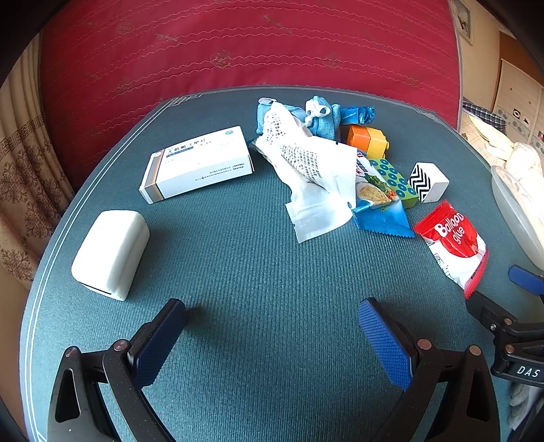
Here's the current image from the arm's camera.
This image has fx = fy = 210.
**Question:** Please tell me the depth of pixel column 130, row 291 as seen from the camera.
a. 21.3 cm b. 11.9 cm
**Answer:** b

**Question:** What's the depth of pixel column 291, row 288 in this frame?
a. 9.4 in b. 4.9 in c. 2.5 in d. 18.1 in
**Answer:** b

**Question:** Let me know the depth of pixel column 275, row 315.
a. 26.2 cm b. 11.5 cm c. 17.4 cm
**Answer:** b

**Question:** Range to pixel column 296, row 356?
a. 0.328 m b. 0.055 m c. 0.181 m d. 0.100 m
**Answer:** d

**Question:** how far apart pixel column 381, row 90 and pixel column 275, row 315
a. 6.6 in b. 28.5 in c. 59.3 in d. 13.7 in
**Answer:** b

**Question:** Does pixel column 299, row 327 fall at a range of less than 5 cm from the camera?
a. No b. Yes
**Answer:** a

